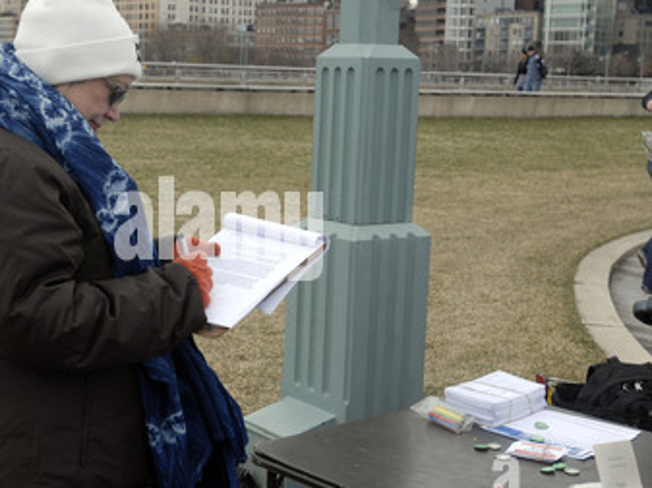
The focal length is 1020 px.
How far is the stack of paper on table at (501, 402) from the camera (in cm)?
296.5
